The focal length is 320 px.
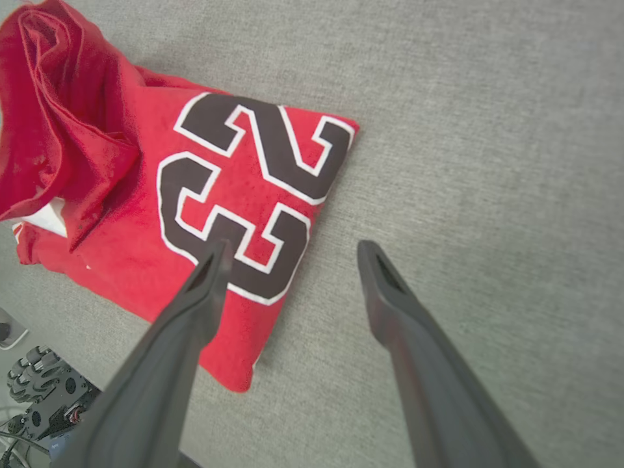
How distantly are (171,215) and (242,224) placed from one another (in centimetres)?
3.5

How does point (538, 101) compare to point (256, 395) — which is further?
point (256, 395)

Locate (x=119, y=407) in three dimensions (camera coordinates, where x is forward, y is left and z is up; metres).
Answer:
(0.054, 0.035, -0.032)

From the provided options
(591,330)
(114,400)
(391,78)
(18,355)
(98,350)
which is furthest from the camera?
(18,355)

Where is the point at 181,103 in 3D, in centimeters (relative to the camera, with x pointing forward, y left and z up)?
(14.2, 6.1, 6.1)

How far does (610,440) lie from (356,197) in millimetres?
144

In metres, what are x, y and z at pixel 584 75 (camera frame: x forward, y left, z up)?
(0.137, -0.117, 0.068)

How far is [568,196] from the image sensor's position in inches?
5.29

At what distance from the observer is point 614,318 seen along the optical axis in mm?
128

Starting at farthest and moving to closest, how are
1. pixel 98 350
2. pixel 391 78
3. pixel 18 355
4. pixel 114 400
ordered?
pixel 18 355
pixel 98 350
pixel 391 78
pixel 114 400

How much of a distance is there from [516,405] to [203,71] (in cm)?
23.8

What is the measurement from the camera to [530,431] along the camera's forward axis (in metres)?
0.134

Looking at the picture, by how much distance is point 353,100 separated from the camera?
162mm

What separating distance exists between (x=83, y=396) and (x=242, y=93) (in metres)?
0.536

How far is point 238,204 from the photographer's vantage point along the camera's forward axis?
0.449ft

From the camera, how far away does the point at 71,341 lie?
22.3cm

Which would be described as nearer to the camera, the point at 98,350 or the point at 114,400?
the point at 114,400

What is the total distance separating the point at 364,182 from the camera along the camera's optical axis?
0.157 m

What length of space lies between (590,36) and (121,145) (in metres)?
0.218

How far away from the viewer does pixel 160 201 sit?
0.145m

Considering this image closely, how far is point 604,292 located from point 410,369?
0.111m

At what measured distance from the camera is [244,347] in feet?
0.480

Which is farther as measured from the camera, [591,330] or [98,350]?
[98,350]
